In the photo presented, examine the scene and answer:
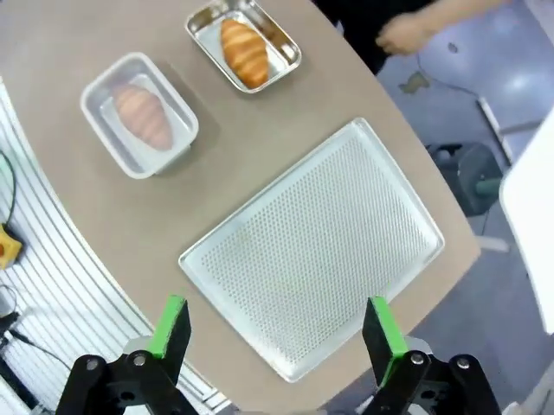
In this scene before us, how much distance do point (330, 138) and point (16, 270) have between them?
772 mm

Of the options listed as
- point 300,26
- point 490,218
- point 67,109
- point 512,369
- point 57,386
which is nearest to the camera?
point 67,109

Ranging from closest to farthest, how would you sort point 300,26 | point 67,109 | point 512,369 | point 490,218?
1. point 67,109
2. point 300,26
3. point 490,218
4. point 512,369

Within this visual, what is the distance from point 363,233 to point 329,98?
250 millimetres

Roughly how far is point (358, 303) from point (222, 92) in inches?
17.42

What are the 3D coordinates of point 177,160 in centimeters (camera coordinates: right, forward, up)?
(-16.4, 49.2, 8.8)

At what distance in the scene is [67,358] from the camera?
0.582 m

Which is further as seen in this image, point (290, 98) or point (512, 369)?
point (512, 369)

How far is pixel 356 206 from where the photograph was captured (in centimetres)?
54.2

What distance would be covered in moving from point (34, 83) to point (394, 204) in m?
0.738

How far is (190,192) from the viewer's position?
0.497 m

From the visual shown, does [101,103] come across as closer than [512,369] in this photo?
Yes

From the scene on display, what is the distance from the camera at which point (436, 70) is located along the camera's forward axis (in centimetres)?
156.4

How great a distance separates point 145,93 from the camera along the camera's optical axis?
0.446 m

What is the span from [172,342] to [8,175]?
0.769 m

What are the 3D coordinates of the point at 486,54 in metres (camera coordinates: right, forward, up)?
(1.454, 1.640, 1.113)

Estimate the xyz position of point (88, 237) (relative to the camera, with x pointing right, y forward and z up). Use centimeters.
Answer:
(-32.3, 46.8, -4.0)

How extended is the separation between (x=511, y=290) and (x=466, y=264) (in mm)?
1668

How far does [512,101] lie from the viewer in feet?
5.524

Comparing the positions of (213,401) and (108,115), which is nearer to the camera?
(108,115)

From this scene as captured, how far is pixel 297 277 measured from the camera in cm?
52.7

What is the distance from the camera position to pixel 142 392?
0.075 metres

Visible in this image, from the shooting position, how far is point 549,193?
25.40 inches
